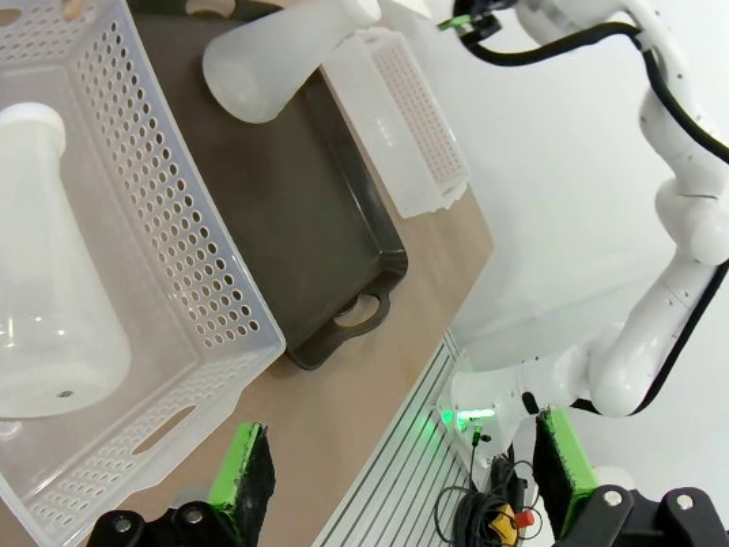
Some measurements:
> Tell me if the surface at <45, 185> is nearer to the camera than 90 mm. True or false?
False
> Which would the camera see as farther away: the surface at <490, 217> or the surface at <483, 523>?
the surface at <490, 217>
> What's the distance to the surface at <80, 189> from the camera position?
The camera is 304 mm from the surface at <80, 189>.
